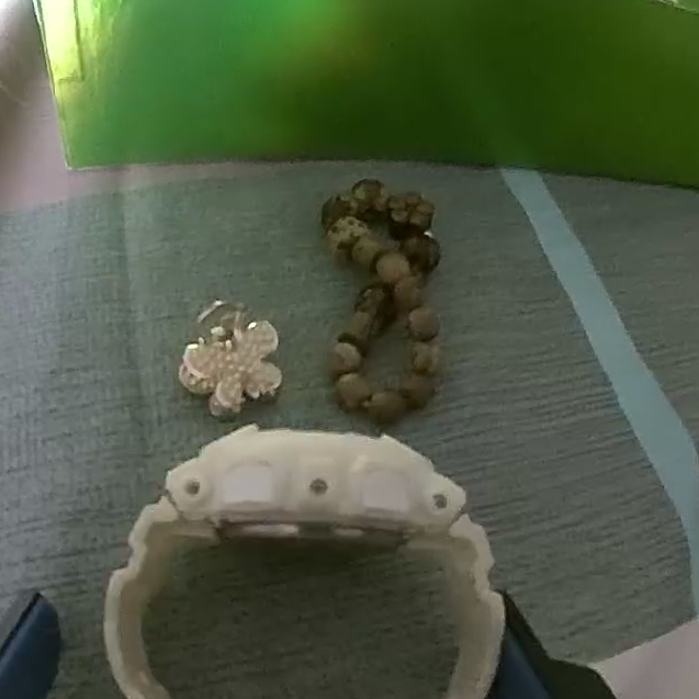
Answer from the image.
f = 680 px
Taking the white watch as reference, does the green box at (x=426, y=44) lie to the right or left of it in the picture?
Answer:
right
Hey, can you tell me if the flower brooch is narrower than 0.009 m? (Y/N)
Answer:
N
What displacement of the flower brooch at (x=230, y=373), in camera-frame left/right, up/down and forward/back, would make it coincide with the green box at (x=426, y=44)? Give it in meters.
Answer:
0.052 m to the right, 0.094 m up, 0.019 m forward
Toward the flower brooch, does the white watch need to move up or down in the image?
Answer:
up
